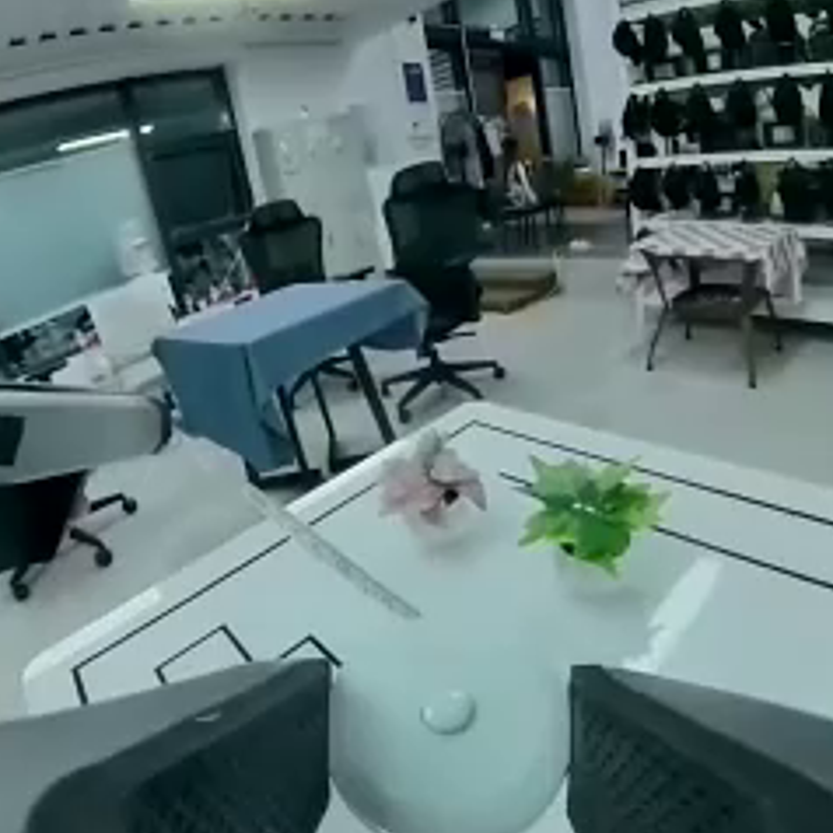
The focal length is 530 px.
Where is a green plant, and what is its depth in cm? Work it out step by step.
Location: (589, 516)
Edges: (527, 489), (647, 529)
Apparent size = sqrt((647 - 527)**2 + (529 - 489)**2) = 126 px
Real size ~ 8.8 cm
Depth = focal length * real size / apparent size = 530 * 8.8 / 126 = 37.0 cm
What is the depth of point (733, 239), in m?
2.205
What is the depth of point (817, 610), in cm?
31.5
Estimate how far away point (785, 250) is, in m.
2.237
